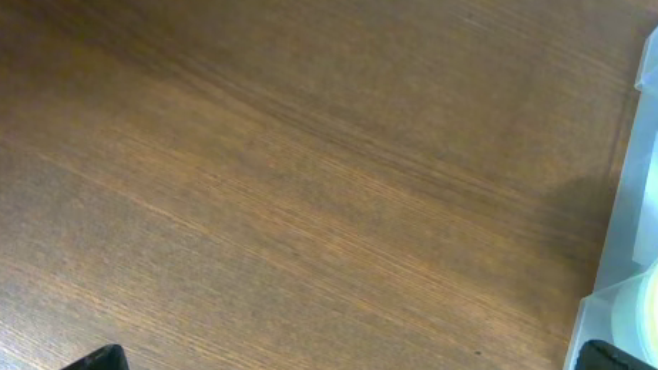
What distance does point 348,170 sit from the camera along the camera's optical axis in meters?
0.368

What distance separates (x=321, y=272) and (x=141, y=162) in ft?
0.528

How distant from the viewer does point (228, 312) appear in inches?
12.88

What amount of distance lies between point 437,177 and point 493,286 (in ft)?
0.313

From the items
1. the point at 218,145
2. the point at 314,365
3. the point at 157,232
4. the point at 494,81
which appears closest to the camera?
the point at 314,365

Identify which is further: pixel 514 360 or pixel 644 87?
pixel 644 87

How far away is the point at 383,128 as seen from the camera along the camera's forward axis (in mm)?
382

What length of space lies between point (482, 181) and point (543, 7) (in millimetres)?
194

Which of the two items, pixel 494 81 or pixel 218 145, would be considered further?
pixel 494 81

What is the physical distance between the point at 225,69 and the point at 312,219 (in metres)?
0.149

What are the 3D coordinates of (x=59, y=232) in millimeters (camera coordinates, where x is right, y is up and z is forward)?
(-194, -35, 342)

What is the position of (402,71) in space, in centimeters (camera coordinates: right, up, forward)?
(6.4, 9.8, 40.1)

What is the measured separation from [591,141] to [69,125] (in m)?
0.428

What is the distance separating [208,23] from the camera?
409mm

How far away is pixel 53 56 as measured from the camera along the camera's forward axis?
0.392 m

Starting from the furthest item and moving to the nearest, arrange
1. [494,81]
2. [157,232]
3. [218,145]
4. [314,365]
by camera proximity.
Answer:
1. [494,81]
2. [218,145]
3. [157,232]
4. [314,365]

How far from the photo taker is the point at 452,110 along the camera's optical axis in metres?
0.390

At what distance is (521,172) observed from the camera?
373 mm

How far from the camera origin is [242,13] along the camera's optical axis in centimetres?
41.4

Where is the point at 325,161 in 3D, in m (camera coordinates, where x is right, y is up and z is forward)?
(-0.002, 0.018, 0.370)

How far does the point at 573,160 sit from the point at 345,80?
0.671 feet

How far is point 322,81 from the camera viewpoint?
39.4 cm
